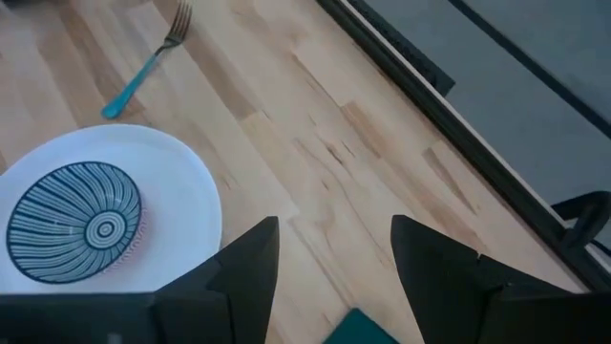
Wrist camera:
**How far am I from the blue-patterned bowl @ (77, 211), measured at the fingertips, in cm?**
~33.0 centimeters

**If I wanted my jaws lined up with the plate @ (168, 172), how far would I slide sideways, in cm?**
left: 18.0 centimeters

**Project the fingertip-to-plate @ (168, 172) vector onto the approach axis: how long is it, in cm?**
~25.4 centimeters

